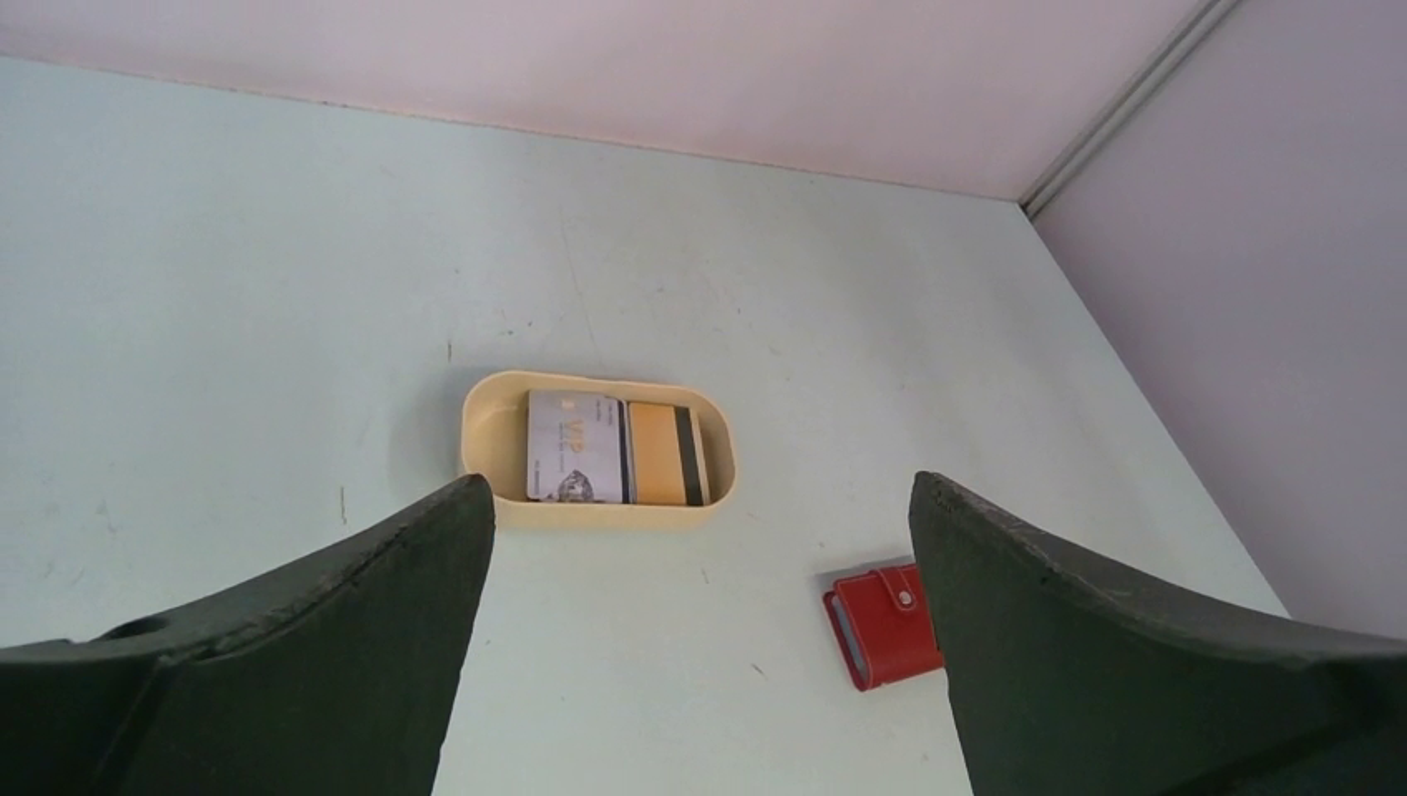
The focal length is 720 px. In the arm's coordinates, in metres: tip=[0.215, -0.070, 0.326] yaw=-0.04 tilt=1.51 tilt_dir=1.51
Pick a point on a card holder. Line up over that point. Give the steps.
Card holder: pixel (876, 606)
Spot straight below the gripper: (500, 751)
Gap right in the image ≈ 0.244 m
Gap up in the image ≈ 0.107 m
Image right, in the arm's axes = (cos(yaw), sin(yaw)) = (cos(-0.04), sin(-0.04)) = (0.999, -0.040)
Image up, in the arm's axes = (-sin(yaw), cos(yaw)) = (0.040, 0.999)
Move = gap right × image right + gap up × image up = 0.244 × (0.999, -0.040) + 0.107 × (0.040, 0.999) = (0.248, 0.097) m
Goal = tip + move = (0.215, -0.070) + (0.248, 0.097) = (0.463, 0.027) m
Distance to move = √(0.248² + 0.097²) = 0.266 m
Already lined up (within 0.02 m)? 0.266 ≥ 0.02, so no
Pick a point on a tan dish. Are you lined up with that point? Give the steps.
Tan dish: pixel (495, 405)
Spot straight below the gripper: (500, 751)
Gap right in the image ≈ -0.041 m
Gap up in the image ≈ 0.211 m
Image right, in the arm's axes = (cos(yaw), sin(yaw)) = (cos(-0.04), sin(-0.04)) = (0.999, -0.040)
Image up, in the arm's axes = (-sin(yaw), cos(yaw)) = (0.040, 0.999)
Move = gap right × image right + gap up × image up = -0.041 × (0.999, -0.040) + 0.211 × (0.040, 0.999) = (-0.033, 0.212) m
Goal = tip + move = (0.215, -0.070) + (-0.033, 0.212) = (0.182, 0.142) m
Distance to move = √((-0.033)² + 0.212²) = 0.215 m
Lined up (within 0.02 m)? 0.215 ≥ 0.02, so no
